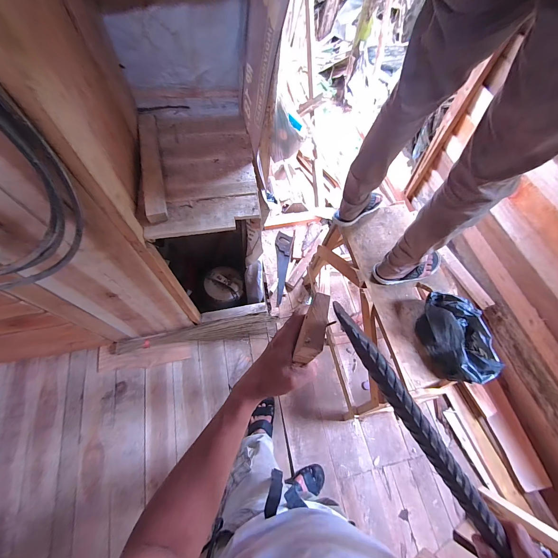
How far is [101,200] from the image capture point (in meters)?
0.57

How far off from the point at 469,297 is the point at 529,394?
19.31 inches

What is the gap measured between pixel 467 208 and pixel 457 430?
1.18m

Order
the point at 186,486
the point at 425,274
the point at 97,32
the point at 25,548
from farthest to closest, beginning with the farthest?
the point at 25,548 > the point at 425,274 > the point at 97,32 > the point at 186,486

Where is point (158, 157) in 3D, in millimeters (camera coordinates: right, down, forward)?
(-401, -405, 889)

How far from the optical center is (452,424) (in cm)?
125.6

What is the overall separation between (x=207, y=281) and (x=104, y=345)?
63.9 cm

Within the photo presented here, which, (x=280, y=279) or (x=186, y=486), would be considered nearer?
(x=186, y=486)

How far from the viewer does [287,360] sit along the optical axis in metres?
0.35

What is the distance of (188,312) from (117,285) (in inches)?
15.89

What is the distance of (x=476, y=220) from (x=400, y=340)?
1.308 feet

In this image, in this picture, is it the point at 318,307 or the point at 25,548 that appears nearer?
the point at 318,307

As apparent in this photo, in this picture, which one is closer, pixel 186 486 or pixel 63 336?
pixel 186 486

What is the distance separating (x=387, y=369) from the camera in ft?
0.83

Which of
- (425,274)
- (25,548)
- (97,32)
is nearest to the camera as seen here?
(97,32)

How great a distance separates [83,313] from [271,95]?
113.0cm

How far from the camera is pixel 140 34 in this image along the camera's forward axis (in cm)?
76.3

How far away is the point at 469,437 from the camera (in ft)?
4.01

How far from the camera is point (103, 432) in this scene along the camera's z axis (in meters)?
1.26

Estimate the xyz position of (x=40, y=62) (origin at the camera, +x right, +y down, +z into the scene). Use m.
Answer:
(-0.379, -0.344, 0.424)

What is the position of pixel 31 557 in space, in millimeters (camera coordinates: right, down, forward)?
(-1023, 1151, 1104)

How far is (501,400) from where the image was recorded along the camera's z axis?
123.0 centimetres

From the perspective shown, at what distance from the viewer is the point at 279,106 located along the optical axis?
43.64 inches
